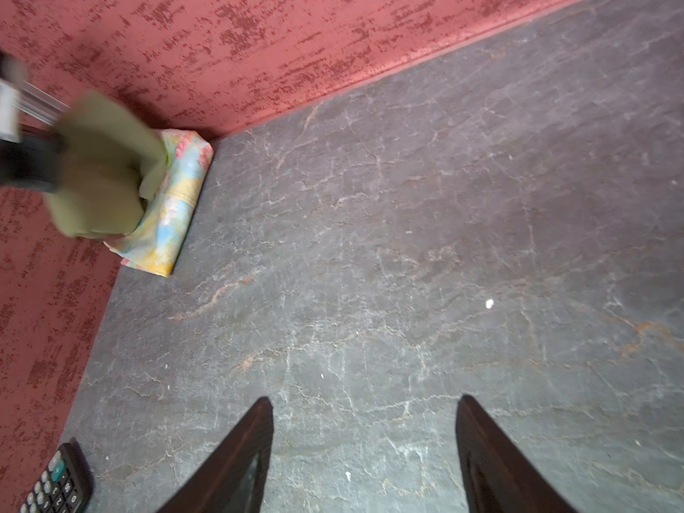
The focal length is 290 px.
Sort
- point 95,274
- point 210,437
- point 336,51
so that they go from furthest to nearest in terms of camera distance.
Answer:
1. point 95,274
2. point 336,51
3. point 210,437

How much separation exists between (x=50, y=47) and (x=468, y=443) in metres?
0.68

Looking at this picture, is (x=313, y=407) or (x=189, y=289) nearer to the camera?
(x=313, y=407)

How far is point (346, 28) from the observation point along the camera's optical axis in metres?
0.35

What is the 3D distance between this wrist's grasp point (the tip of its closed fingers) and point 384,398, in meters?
0.17

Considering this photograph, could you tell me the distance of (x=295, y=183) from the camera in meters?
0.40

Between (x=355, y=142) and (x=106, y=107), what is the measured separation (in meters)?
0.37

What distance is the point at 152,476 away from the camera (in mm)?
372

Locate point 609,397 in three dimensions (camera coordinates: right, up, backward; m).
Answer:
(0.176, -0.086, -0.179)

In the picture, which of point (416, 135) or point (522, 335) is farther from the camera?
point (416, 135)

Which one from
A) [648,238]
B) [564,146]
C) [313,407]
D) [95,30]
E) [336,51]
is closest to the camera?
[648,238]

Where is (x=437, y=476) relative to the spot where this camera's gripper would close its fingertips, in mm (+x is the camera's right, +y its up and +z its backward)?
(66, -106, -121)

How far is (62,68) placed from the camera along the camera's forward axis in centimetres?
48.3

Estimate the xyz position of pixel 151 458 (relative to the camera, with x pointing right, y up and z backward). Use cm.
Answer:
(-24.0, -23.8, -38.4)

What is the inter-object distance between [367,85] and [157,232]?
396 mm

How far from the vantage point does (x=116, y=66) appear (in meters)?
0.46

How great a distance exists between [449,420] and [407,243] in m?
0.15

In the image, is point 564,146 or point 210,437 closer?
point 564,146

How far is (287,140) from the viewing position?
44.0 centimetres

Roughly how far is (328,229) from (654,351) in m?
0.29

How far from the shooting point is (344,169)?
0.36 metres

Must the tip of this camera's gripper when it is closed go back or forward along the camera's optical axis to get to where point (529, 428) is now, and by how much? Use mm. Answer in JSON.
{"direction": "forward", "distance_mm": 101}

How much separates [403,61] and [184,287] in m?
0.43

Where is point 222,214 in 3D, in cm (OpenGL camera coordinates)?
(-18.7, 6.2, -46.7)

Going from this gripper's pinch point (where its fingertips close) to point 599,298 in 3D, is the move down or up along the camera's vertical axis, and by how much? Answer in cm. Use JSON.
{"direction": "up", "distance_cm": 2.1}

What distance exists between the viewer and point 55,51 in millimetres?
453

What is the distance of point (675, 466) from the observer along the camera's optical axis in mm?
157
